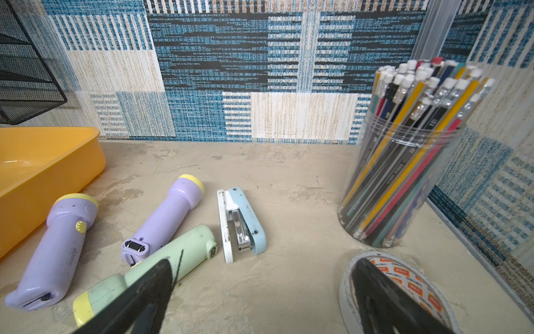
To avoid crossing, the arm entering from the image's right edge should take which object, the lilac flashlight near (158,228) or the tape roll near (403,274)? the tape roll
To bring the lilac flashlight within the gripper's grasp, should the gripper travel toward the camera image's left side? yes
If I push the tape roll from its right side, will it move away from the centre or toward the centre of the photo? toward the centre
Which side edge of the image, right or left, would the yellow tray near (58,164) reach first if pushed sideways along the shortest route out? left
